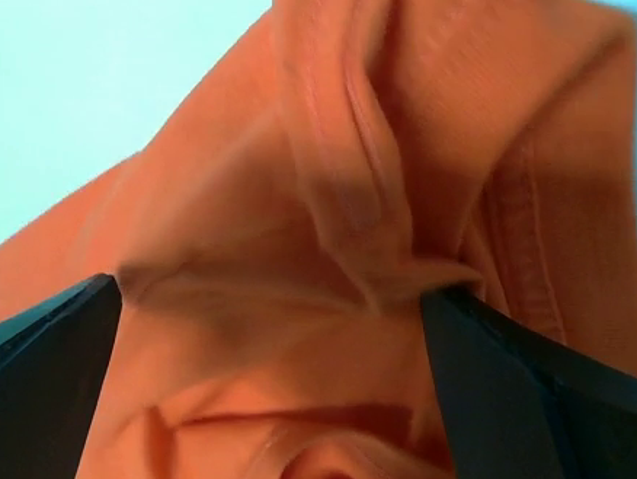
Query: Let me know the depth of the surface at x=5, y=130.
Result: 8.3 inches
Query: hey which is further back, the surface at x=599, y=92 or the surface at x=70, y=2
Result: the surface at x=70, y=2
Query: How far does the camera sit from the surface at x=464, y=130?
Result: 5.1 inches
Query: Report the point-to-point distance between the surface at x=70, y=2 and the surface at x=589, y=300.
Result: 6.6 inches
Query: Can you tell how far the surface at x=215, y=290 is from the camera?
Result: 6.0 inches
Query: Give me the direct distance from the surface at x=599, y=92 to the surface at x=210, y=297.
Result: 4.2 inches
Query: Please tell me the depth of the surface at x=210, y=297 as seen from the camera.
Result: 6.1 inches
